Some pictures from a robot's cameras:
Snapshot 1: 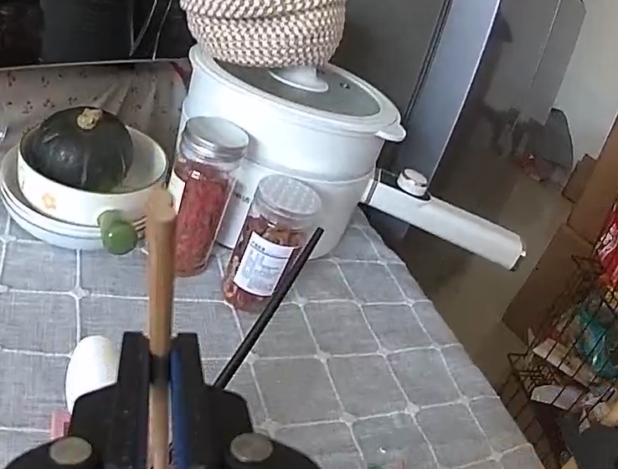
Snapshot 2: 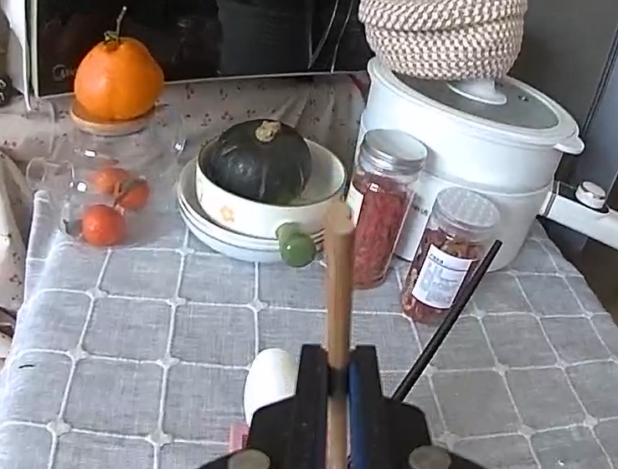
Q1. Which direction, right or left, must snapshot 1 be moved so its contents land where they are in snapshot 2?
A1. Right

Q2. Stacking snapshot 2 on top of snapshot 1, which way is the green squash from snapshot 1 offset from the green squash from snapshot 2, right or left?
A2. Left

